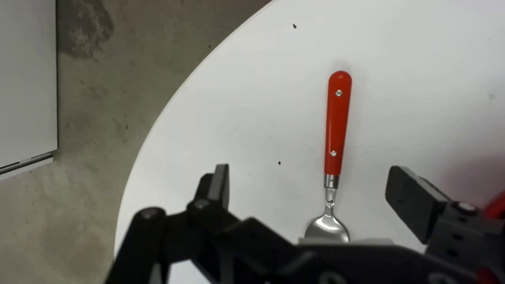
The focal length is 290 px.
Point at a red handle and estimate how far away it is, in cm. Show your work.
Location: (341, 81)
Edges: (331, 174), (341, 70)
Apparent size = sqrt((341 - 331)^2 + (174 - 70)^2) = 104 px
Physical size: about 8.7 cm
Depth = focal length * physical size / apparent size = 290 * 8.7 / 104 = 24.3 cm
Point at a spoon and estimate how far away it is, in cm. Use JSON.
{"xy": [326, 228], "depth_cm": 27.4}
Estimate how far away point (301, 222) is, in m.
0.28
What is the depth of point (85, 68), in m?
1.26
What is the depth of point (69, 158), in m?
1.45
